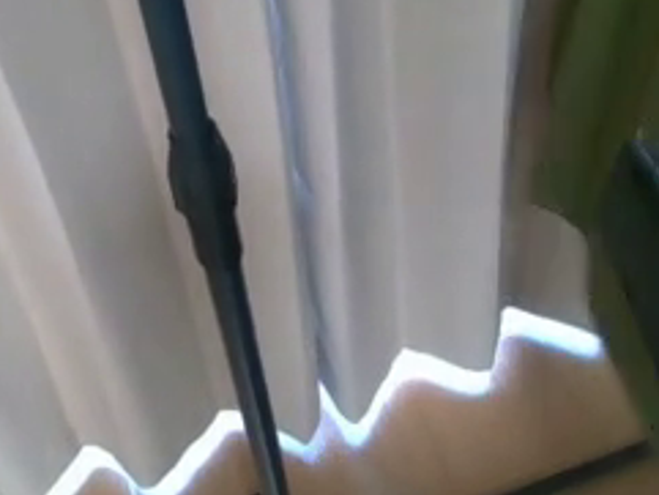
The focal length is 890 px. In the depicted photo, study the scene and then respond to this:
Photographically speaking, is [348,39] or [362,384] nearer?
[348,39]

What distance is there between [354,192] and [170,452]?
1.530ft

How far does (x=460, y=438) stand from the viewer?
120.7 centimetres

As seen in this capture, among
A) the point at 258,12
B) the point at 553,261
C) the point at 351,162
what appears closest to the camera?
the point at 258,12

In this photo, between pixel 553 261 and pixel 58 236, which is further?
pixel 553 261

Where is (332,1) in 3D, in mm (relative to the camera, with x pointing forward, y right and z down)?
(642, 1, -178)

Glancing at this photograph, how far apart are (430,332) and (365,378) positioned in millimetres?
103

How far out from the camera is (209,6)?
2.025 feet

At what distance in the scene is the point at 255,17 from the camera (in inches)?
24.31

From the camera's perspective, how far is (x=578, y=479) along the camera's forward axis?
3.834ft

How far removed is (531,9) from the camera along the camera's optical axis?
28.64 inches

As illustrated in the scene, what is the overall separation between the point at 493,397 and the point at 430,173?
49.6 centimetres

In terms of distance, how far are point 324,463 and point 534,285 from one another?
0.365 meters

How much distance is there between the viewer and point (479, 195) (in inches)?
34.86

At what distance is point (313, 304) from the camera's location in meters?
0.932

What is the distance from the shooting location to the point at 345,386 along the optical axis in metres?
1.096

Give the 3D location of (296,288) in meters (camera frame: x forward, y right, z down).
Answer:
(0.884, -0.034, 0.040)

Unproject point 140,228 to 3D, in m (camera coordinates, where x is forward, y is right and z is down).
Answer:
(0.774, -0.167, -0.017)

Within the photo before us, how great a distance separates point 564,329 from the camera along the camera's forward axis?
1.263 meters

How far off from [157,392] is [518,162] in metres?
0.458

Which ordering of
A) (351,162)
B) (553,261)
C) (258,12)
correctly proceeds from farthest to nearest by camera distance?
1. (553,261)
2. (351,162)
3. (258,12)

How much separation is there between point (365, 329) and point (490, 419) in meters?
0.306
